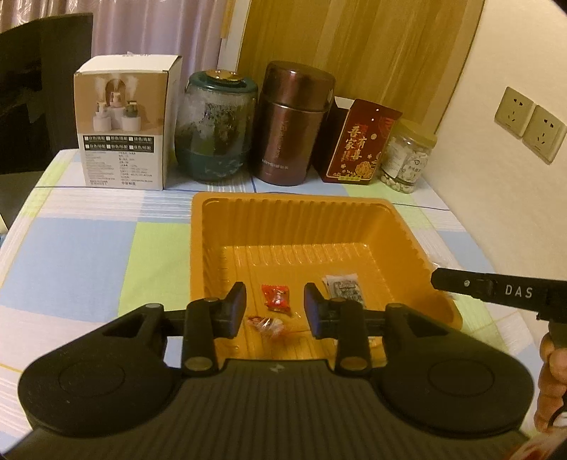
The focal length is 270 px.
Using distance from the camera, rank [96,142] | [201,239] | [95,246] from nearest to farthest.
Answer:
1. [201,239]
2. [95,246]
3. [96,142]

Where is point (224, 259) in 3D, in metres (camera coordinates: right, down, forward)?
(-0.061, 0.042, 0.305)

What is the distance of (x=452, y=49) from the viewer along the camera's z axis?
0.395 metres

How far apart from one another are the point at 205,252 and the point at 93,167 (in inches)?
9.28

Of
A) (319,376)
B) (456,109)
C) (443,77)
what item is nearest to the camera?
(319,376)

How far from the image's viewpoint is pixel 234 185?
417 millimetres

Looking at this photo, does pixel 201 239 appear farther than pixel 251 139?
No

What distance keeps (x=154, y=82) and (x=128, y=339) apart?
296mm

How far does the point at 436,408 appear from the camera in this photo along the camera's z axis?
39mm

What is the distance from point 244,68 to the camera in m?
0.384

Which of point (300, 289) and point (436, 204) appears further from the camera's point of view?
point (436, 204)

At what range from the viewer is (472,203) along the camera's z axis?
1.544 feet

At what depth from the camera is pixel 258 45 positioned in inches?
14.19

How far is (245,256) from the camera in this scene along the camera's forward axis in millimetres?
317

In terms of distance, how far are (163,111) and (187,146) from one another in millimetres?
78

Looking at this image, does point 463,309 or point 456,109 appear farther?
point 456,109

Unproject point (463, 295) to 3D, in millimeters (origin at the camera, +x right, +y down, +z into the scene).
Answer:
(301, 117, 337)

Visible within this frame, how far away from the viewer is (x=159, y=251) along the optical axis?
28.8 cm

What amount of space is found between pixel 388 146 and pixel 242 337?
0.469 m

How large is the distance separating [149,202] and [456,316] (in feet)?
1.360

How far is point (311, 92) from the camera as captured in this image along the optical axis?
34.8 cm

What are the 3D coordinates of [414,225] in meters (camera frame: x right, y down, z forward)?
(0.256, 0.003, 0.447)

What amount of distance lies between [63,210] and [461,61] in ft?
2.732
